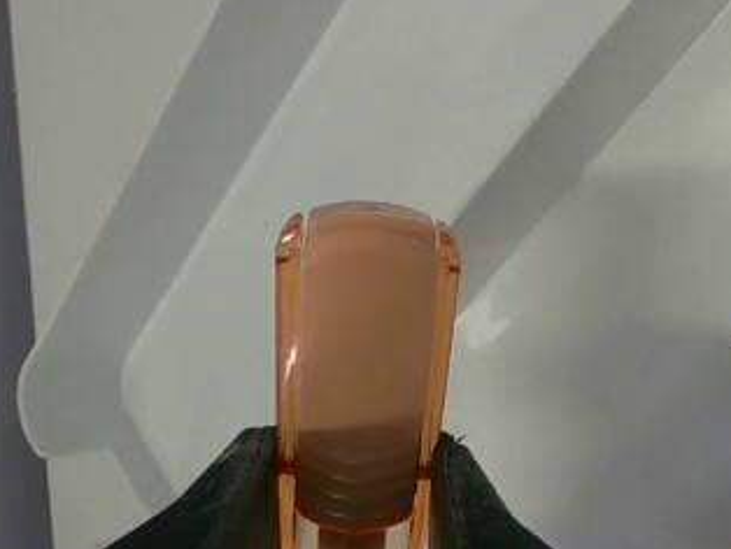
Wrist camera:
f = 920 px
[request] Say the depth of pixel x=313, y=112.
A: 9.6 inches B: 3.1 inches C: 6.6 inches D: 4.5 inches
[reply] A: 9.6 inches
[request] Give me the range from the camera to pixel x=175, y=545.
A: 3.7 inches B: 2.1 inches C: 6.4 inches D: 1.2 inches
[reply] A: 3.7 inches
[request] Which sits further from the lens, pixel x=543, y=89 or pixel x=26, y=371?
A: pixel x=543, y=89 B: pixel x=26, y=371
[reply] B: pixel x=26, y=371
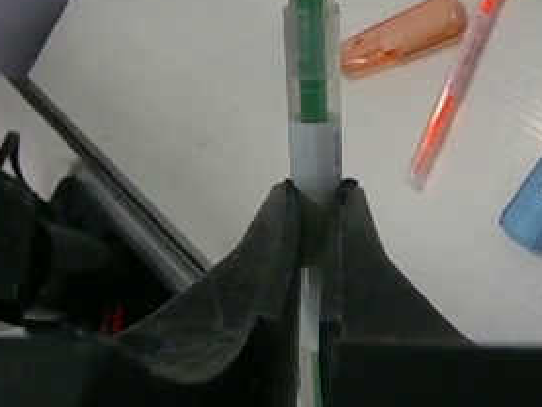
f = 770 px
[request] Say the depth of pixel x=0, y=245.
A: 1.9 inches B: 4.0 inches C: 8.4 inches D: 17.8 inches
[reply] D: 17.8 inches
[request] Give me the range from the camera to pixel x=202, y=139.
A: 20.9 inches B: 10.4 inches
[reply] A: 20.9 inches
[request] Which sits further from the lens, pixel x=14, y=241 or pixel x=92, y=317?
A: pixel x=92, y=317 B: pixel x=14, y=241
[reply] A: pixel x=92, y=317
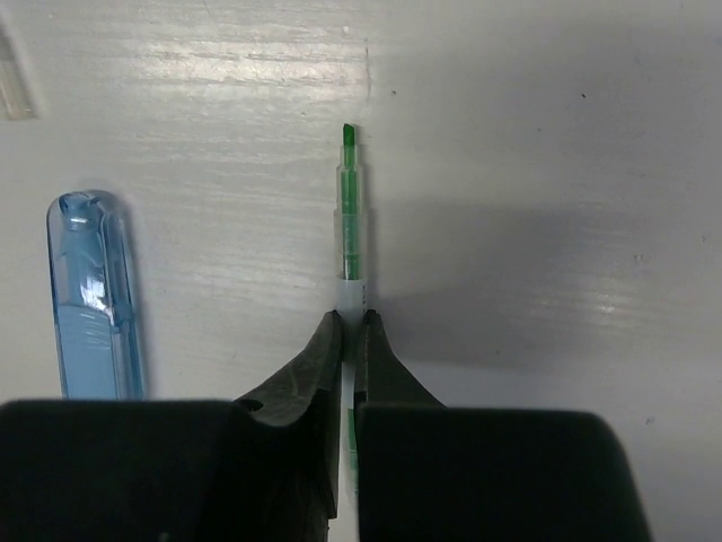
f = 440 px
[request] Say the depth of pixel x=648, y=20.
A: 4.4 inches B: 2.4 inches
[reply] A: 4.4 inches
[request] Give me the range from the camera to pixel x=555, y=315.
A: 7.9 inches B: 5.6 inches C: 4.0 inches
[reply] B: 5.6 inches
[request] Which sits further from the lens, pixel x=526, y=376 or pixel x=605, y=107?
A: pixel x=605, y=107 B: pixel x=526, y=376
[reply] B: pixel x=526, y=376
